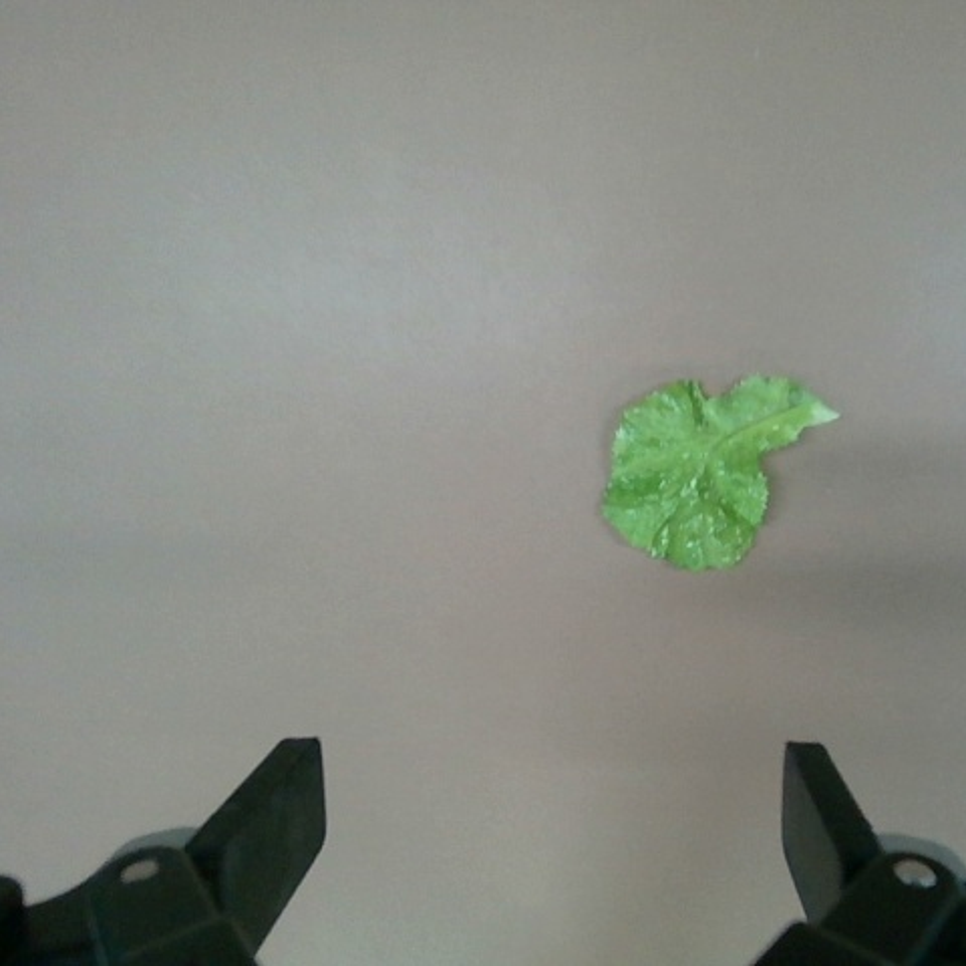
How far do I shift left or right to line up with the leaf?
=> Right: 6.9 cm
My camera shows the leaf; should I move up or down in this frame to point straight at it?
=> Up
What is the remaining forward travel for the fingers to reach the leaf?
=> 38.6 cm
